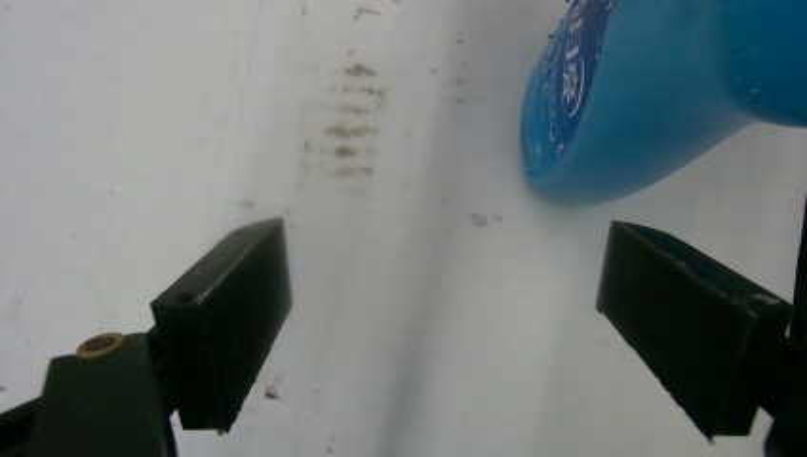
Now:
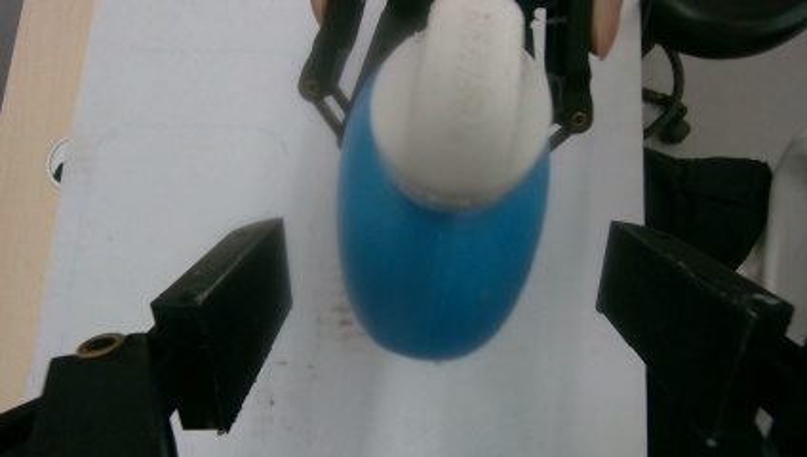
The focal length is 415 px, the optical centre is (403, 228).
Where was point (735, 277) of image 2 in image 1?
on the gripper
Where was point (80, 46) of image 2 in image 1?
out of view
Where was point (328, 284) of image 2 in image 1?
[324, 95]
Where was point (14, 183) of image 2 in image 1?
out of view
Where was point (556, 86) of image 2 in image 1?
moved
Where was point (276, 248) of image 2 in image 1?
on the gripper
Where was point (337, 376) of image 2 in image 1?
[327, 229]
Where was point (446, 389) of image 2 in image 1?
[488, 262]
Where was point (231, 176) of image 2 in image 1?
out of view
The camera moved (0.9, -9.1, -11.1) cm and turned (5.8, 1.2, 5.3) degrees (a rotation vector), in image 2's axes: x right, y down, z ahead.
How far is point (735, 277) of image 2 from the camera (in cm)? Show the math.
Match in image 1: it moves with the camera, so can't triangulate
Depth ≈ 7.2 cm
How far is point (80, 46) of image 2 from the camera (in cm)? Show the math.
Match in image 1: out of view, so can't triangulate
Depth ≈ 40.9 cm
